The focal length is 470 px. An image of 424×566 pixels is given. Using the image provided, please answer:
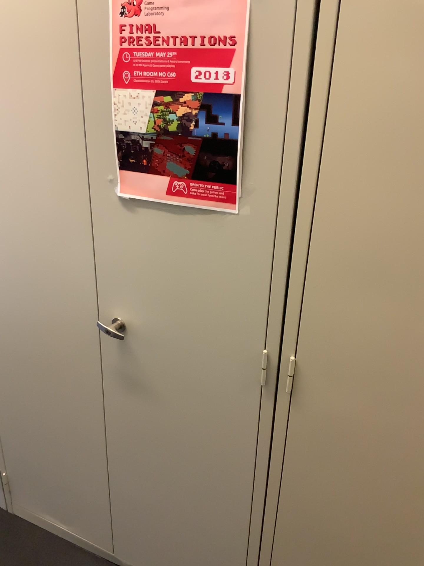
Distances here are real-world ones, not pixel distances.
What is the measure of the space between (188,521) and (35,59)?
4.22ft

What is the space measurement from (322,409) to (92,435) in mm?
750

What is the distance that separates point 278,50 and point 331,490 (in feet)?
3.14

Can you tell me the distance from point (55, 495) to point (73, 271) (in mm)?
895

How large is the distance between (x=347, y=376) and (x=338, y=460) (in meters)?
0.22

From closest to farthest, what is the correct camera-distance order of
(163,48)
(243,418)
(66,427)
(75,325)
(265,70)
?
1. (265,70)
2. (163,48)
3. (243,418)
4. (75,325)
5. (66,427)

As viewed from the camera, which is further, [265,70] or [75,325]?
[75,325]

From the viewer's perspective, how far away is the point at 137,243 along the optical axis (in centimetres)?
112

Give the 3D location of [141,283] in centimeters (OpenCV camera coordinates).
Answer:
(-17, 2, 115)

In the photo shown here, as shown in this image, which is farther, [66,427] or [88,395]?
[66,427]

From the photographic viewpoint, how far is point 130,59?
955 mm

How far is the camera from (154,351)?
121 cm

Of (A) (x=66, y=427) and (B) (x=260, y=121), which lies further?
(A) (x=66, y=427)

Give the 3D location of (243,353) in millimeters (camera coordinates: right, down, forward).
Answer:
(73, 178, 1088)

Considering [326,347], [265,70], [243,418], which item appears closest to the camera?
[265,70]

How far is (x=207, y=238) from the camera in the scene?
1.03 meters

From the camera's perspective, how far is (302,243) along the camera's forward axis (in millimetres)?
935

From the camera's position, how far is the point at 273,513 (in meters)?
1.21

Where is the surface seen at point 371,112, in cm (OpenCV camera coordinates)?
(27, -28, 80)

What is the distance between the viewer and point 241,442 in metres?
1.18

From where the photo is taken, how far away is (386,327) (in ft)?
3.00

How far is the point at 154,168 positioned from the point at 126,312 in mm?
388

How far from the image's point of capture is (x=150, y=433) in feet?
4.32
